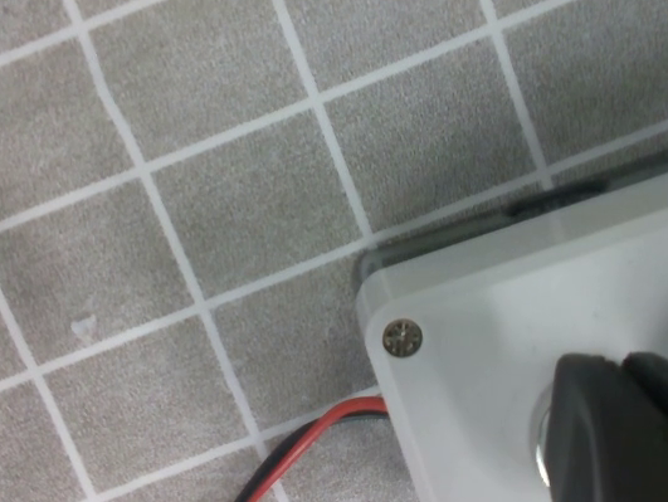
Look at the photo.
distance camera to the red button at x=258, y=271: can't see any red button
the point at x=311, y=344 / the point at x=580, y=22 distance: 0.103 meters
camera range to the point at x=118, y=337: 0.197 meters
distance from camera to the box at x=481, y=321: 0.130 meters
